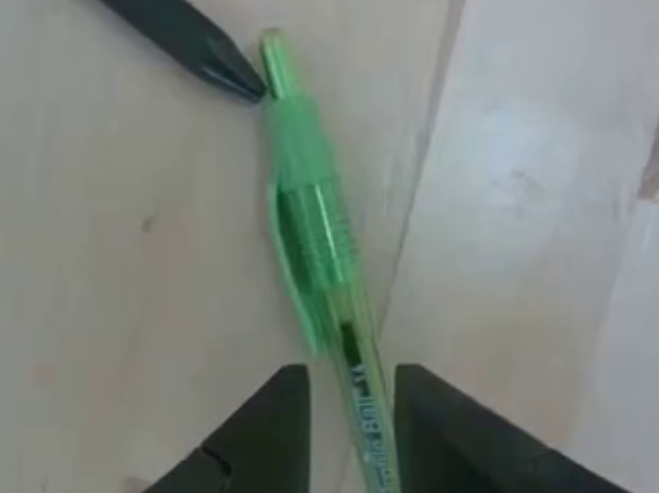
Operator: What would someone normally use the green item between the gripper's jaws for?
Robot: Writing
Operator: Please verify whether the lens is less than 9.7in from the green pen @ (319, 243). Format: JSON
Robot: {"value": true}
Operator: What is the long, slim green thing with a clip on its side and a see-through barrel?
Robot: It is a click-top pen.
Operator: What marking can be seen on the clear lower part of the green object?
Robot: There is pale printed lettering running along it.
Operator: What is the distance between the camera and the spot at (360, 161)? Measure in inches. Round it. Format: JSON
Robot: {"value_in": 5}
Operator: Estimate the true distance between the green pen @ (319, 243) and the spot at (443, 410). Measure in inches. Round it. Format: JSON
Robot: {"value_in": 2}
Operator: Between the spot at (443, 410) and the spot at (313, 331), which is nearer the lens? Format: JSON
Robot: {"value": "spot at (443, 410)"}
